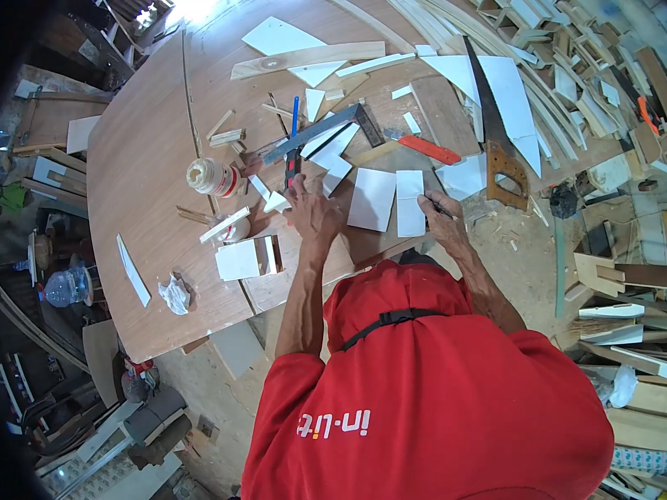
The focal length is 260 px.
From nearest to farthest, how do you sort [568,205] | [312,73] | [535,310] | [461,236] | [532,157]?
[461,236], [532,157], [312,73], [568,205], [535,310]

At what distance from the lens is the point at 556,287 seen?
43.54 inches

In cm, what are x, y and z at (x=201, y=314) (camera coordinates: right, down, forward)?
(-38.7, 17.9, 65.5)

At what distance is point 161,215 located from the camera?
658 mm

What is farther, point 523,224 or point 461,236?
point 523,224

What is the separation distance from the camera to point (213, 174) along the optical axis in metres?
0.492

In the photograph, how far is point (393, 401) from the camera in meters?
0.186

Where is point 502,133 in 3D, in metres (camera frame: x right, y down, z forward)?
(0.372, -0.273, 0.445)

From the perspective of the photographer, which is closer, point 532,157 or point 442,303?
point 442,303

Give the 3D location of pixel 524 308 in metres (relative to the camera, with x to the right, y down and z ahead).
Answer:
(1.137, 0.353, 1.203)

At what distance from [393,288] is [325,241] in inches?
5.51

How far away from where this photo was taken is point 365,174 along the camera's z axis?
521 mm

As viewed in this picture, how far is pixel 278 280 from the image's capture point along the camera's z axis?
0.598m

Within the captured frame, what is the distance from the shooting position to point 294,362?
1.155 ft

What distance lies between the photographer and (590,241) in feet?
3.428

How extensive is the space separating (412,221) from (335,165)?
20.8 centimetres

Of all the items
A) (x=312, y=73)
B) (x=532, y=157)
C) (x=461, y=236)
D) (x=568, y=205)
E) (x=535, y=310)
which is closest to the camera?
(x=461, y=236)

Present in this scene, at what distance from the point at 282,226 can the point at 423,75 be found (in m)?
0.506

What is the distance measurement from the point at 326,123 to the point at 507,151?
1.374 ft

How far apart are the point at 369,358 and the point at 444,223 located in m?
0.250

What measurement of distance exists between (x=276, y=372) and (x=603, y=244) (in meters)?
1.967

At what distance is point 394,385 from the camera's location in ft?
0.679
